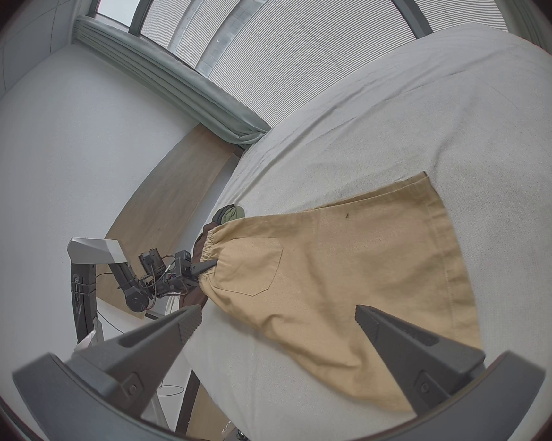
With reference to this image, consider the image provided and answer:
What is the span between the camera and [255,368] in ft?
0.72

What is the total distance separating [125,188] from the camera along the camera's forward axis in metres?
0.80

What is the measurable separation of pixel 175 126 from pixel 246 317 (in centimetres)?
146.2

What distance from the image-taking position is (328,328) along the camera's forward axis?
177 mm

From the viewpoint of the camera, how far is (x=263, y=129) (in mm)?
1270

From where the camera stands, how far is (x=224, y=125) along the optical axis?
1.20 metres

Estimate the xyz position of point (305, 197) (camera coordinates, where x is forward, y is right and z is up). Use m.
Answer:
(0.380, 0.069, 0.054)

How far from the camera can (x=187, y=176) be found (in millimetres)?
1065

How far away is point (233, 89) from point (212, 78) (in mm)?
188

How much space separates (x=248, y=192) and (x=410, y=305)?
0.67m

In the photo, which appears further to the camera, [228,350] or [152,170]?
[152,170]

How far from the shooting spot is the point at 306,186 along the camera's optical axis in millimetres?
403

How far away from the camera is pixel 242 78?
0.99 m

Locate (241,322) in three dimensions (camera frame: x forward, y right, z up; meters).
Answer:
(0.310, -0.072, -0.212)

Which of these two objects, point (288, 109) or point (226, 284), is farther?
point (288, 109)

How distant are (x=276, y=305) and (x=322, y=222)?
0.15m

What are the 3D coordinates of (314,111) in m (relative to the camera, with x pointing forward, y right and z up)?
(0.730, 0.190, 0.544)

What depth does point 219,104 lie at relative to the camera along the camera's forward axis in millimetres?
1076

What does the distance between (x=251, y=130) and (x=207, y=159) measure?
0.42 meters

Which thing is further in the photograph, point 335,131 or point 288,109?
point 288,109

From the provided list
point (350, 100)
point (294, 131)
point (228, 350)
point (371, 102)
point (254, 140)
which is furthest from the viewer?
point (254, 140)

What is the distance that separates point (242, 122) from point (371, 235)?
1335 mm

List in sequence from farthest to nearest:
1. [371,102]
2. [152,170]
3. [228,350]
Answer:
1. [152,170]
2. [371,102]
3. [228,350]
